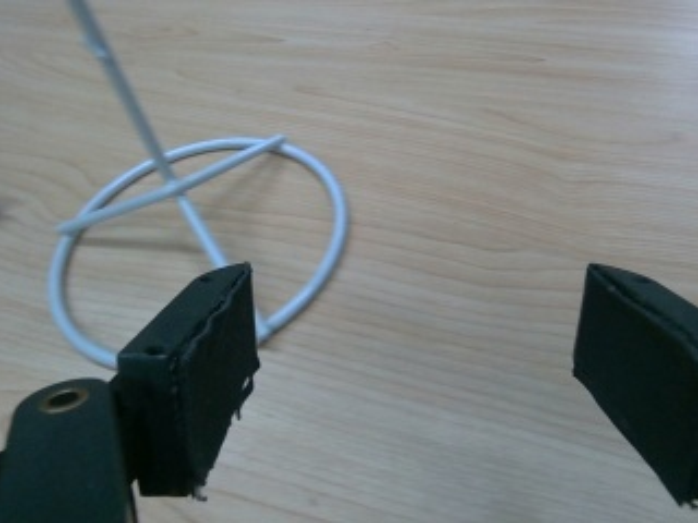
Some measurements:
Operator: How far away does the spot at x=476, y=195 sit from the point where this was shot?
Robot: 8.6 inches
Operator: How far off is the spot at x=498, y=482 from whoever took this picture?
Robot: 5.7 inches
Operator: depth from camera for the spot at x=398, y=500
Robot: 5.7 inches
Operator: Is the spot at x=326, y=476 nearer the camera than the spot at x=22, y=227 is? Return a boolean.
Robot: true
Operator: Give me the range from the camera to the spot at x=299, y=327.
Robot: 7.4 inches
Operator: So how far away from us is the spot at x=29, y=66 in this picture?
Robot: 14.0 inches
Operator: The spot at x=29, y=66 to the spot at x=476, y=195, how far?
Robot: 13.5 inches
